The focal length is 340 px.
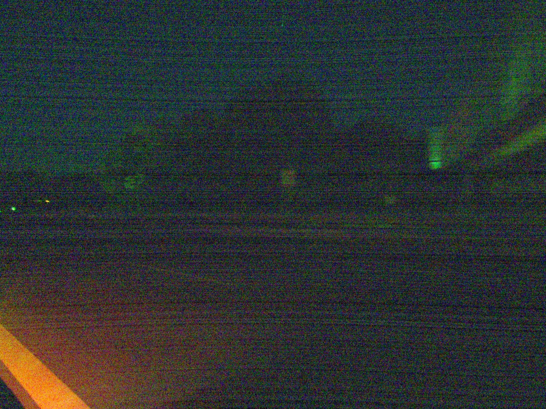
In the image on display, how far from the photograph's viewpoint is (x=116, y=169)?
5509 cm

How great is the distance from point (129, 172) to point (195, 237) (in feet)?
136

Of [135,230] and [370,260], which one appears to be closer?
[370,260]

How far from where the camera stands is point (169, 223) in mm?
15539

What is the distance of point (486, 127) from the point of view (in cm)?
2432

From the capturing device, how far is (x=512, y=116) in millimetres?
17362

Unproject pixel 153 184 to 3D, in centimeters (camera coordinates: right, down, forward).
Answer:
(-1661, -269, 4640)

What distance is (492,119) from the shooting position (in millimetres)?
22431

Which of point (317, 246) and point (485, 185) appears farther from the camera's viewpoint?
point (485, 185)

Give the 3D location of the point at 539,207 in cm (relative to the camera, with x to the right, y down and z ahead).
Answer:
(1920, 17, 2565)

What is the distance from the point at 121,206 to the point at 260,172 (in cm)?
3828

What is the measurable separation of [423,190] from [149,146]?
37.9m

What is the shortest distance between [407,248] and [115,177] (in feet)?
166

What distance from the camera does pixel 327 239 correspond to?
10.1 m

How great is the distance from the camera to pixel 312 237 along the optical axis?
10436 mm

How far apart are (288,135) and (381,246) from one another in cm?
2409

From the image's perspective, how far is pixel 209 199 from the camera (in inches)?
1760

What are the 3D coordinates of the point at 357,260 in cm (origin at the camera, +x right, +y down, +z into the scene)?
(222, 146, 919)

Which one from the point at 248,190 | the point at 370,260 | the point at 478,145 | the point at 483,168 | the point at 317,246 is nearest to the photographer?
the point at 370,260

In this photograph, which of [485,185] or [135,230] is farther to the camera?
[485,185]

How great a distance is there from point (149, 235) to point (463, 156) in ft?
86.2

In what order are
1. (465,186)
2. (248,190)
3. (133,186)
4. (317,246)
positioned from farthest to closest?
(133,186)
(248,190)
(465,186)
(317,246)

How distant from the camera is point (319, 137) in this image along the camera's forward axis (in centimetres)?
3174
